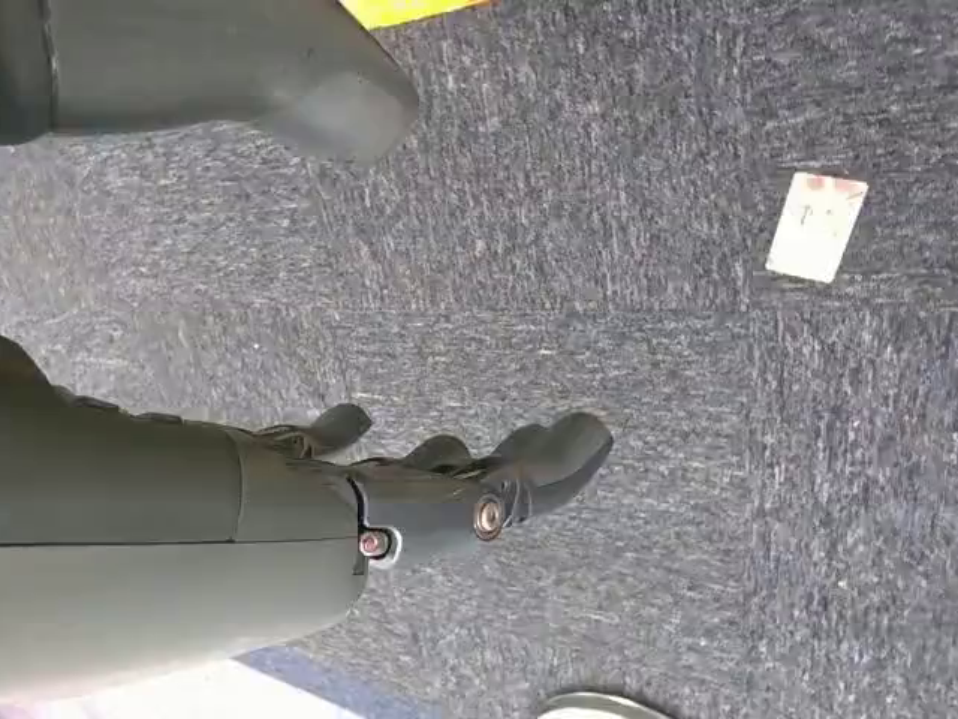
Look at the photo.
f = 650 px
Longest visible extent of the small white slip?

3.5 inches

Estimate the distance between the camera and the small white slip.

22.3 inches

